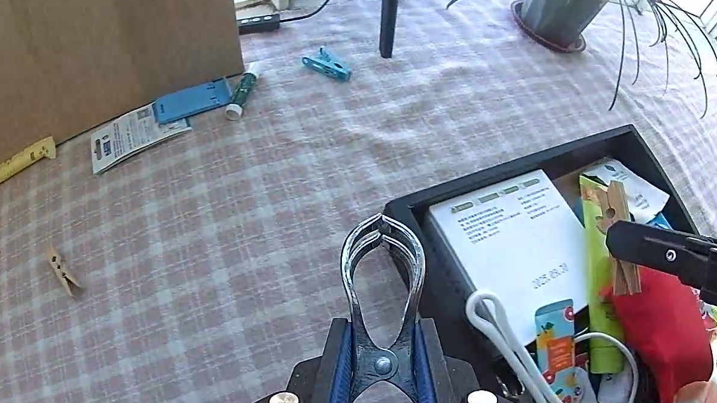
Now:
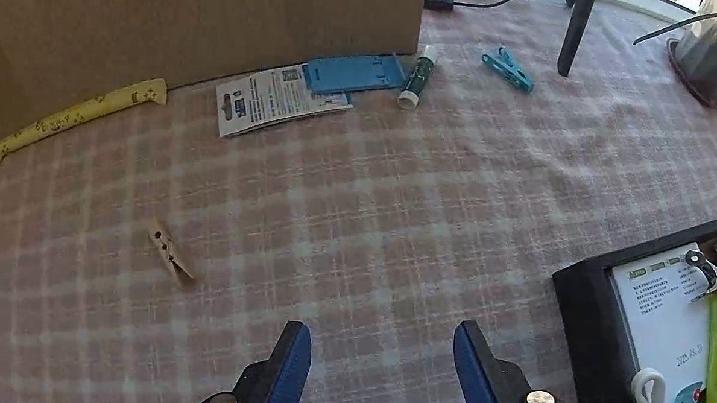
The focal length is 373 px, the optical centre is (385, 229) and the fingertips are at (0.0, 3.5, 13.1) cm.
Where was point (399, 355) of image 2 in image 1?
[240, 323]
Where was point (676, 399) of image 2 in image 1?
[536, 319]
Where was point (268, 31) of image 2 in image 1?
[121, 82]
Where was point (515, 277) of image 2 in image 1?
[339, 238]
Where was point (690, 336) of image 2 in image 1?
[548, 257]
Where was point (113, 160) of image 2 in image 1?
[21, 210]
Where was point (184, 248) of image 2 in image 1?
[74, 267]
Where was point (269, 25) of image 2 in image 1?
[122, 78]
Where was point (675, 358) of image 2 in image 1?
[530, 281]
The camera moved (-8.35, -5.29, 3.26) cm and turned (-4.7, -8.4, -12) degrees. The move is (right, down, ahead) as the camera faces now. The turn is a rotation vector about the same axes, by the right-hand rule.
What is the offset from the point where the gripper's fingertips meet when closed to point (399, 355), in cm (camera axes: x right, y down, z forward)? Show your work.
Same point in image 1: (240, 323)
Lens distortion: too large to triangulate
Depth by eye ≈ 22.7 cm
Right of the camera ≈ 0.9 cm
Down from the camera ≈ 8.0 cm
Offset = (right, down, depth) - fingertips = (0.9, 8.0, 22.7) - (0.0, 3.5, 13.1) = (0.9, 4.5, 9.6) cm
Between the fingers? no
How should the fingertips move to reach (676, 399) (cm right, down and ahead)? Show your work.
Same point in image 1: (536, 319)
Lens distortion: too large to triangulate
Depth by eye ≈ 18.6 cm
Right of the camera ≈ 21.1 cm
Down from the camera ≈ 12.3 cm
Offset = (right, down, depth) - fingertips = (21.1, 12.3, 18.6) - (0.0, 3.5, 13.1) = (21.1, 8.8, 5.5) cm
Between the fingers? no
